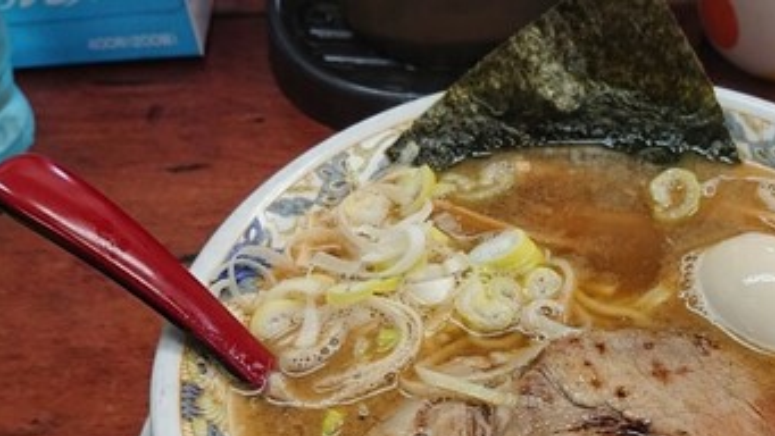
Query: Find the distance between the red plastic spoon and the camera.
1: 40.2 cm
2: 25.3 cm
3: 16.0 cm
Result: 1
